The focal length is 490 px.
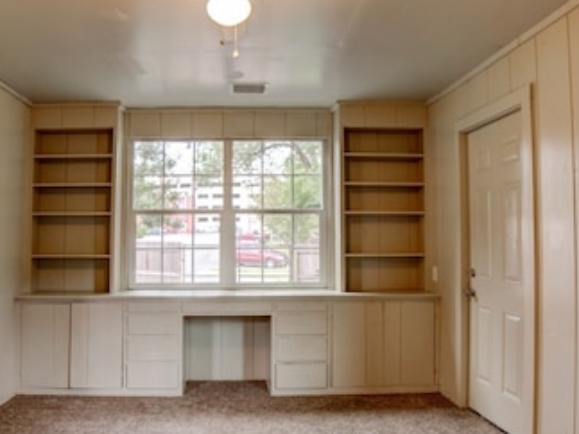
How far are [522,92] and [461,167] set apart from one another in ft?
2.76

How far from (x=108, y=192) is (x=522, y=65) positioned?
3.29m

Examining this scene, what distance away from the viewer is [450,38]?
311 centimetres

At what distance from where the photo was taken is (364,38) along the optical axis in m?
3.08

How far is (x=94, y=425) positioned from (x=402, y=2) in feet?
10.4

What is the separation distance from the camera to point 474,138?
3.73 m

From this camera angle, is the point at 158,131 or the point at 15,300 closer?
the point at 15,300

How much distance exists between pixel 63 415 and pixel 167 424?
793 mm

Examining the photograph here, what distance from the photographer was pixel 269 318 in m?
4.15

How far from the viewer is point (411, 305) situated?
4.02 meters

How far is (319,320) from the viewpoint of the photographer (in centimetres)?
395

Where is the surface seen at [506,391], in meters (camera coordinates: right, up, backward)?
(1.42, -1.16, -3.18)

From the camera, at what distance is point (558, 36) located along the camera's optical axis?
2769mm

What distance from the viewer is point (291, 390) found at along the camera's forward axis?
3.88m

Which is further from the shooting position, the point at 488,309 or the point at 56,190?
the point at 56,190

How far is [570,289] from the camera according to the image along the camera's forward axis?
99.9 inches

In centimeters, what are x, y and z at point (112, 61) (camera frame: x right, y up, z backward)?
(-120, 101, -334)

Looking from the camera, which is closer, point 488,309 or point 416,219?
point 488,309

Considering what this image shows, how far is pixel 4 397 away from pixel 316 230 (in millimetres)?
2931

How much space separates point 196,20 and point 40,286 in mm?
2769

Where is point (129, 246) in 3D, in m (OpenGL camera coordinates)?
(-1.47, -0.29, -4.39)
